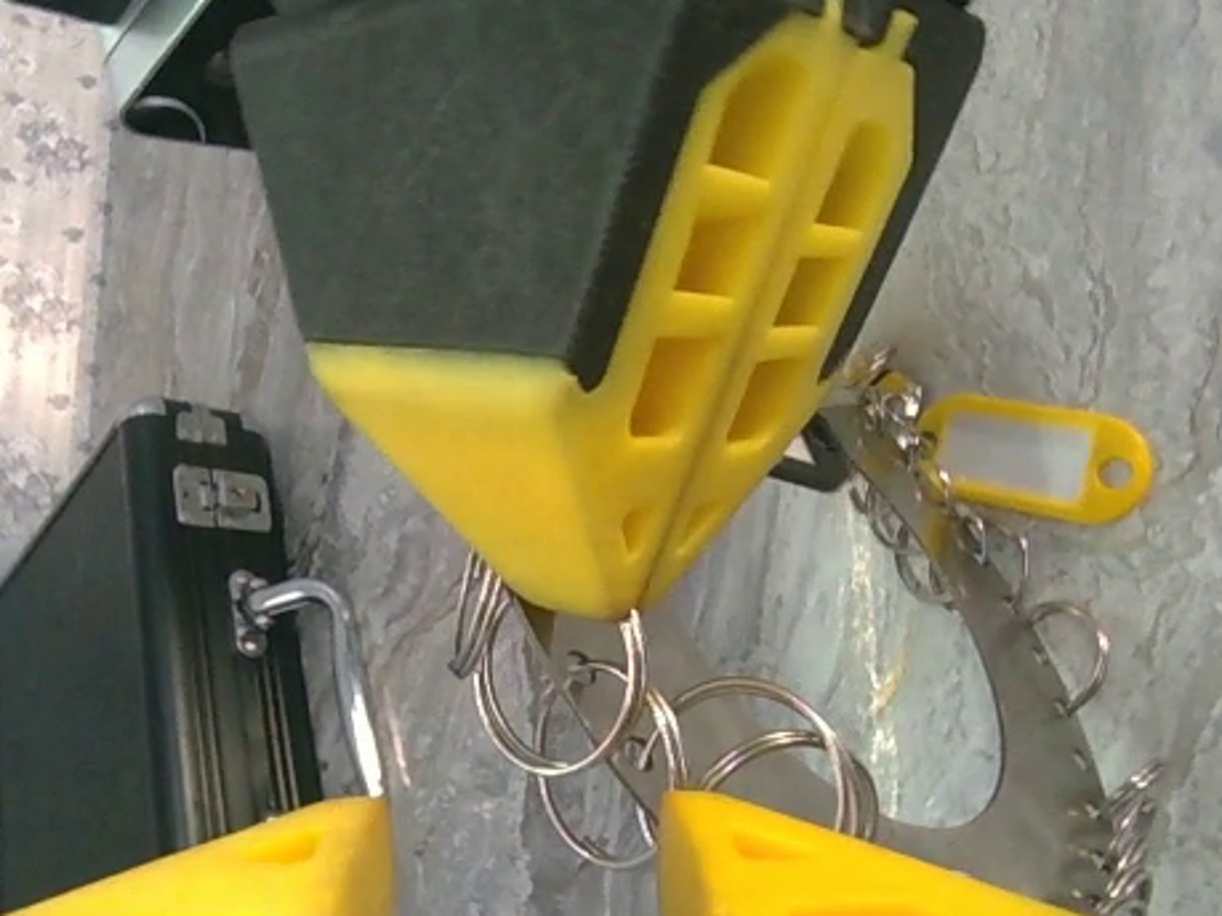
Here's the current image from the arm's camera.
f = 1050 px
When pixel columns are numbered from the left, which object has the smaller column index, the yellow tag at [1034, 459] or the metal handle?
the metal handle
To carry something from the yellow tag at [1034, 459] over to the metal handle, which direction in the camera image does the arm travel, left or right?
left
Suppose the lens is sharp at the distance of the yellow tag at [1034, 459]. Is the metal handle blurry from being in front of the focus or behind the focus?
behind the focus
